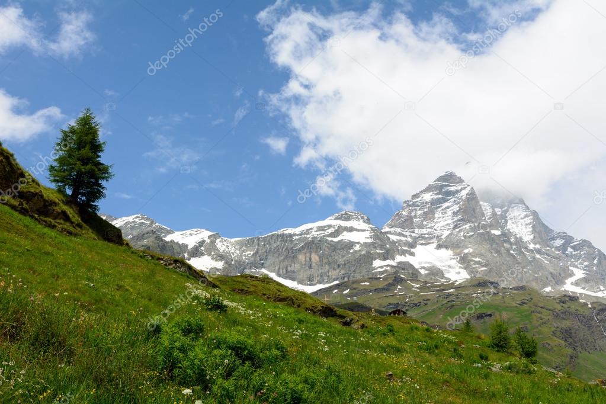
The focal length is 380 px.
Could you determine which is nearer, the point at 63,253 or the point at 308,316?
the point at 63,253

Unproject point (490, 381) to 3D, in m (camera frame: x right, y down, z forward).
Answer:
(6.96, 6.66, 14.05)

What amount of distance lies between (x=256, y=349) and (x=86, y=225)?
3502cm

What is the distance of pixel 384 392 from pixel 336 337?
10.1 m

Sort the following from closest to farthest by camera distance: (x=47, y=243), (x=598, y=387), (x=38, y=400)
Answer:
(x=38, y=400), (x=598, y=387), (x=47, y=243)

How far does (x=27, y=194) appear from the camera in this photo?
3141 centimetres

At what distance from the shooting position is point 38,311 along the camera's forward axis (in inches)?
279

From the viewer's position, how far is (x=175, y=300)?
66.9 feet

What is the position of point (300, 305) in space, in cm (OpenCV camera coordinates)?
(-32, 1122, 4116)

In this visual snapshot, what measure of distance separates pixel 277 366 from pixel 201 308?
11.4m

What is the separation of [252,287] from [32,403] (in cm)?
4571

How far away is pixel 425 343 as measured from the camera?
21.5 meters

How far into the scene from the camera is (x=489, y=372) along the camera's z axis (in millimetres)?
15344

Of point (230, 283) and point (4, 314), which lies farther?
point (230, 283)

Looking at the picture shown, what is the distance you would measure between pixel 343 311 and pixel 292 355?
4230cm

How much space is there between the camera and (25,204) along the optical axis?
30641 millimetres

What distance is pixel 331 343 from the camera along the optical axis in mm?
17781

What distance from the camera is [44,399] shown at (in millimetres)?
4711

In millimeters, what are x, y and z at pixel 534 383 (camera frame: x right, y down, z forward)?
(8786, 6905, 14414)

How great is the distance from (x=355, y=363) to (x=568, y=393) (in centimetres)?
776

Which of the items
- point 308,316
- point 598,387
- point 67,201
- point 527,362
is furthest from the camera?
point 67,201

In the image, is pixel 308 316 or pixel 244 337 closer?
pixel 244 337

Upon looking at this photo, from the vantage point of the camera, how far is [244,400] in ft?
22.3
